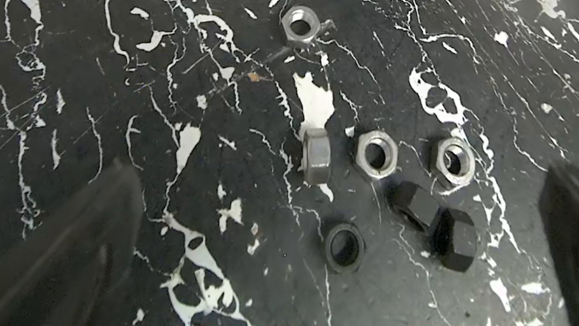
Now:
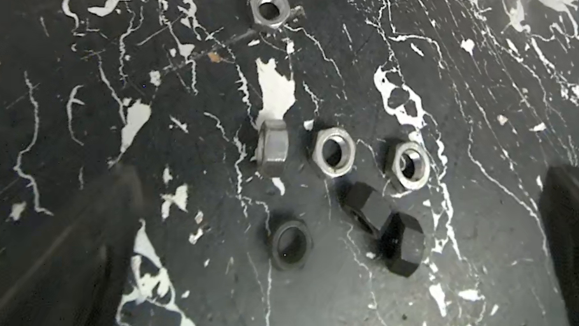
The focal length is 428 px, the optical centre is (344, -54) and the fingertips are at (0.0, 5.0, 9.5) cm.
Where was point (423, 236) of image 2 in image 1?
[475, 230]
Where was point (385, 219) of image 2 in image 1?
[434, 216]
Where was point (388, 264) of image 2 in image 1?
[443, 260]
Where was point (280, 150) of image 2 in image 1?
[323, 156]
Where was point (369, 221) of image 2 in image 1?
[418, 218]
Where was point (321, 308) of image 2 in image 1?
[382, 309]
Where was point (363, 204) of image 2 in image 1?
[409, 201]
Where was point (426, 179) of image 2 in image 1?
[473, 174]
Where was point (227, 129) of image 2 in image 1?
[273, 143]
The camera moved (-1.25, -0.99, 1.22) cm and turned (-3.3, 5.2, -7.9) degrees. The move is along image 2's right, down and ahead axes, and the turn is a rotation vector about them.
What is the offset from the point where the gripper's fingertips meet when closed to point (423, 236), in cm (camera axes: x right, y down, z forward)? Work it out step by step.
Match in image 1: (475, 230)
Lens distortion: small
Without the rotation = (475, 230) rotated by (3.3, -5.2, 7.9) degrees = (394, 203)
Disparity in y = 203 − 236 = -33 px
Pixels from centre = 203 − (-54) = 257 px
Depth = (focal length × move down − pixels from centre × move ahead) ÷ disparity = (428 × (-0.99) − 257 × 1.22) ÷ (-33) = (-423.72 − 313.54) ÷ (-33) = -737.26 ÷ (-33) = 22.3 cm
Right of the camera ≈ 4.1 cm
Down from the camera ≈ 14.1 cm
From the fingertips = (right, down, depth) − fingertips = (4.1, 14.1, 22.3) − (0.0, 5.0, 9.5) = (4.1, 9.1, 12.8) cm
Between the fingers? no
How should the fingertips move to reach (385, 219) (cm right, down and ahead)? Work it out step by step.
Match in image 1: (434, 216)
Lens distortion: small
Without the rotation = (434, 216) rotated by (3.3, -5.2, 7.9) degrees = (357, 187)
Disparity in y = 187 − 219 = -32 px
Pixels from centre = 187 − (-54) = 241 px
Depth = (focal length × move down − pixels from centre × move ahead) ÷ disparity = (428 × (-0.99) − 241 × 1.22) ÷ (-32) = (-423.72 − 294.02) ÷ (-32) = -717.74 ÷ (-32) = 22.4 cm
Right of the camera ≈ 2.2 cm
Down from the camera ≈ 13.4 cm
From the fingertips = (right, down, depth) − fingertips = (2.2, 13.4, 22.4) − (0.0, 5.0, 9.5) = (2.2, 8.4, 12.9) cm
Between the fingers? no
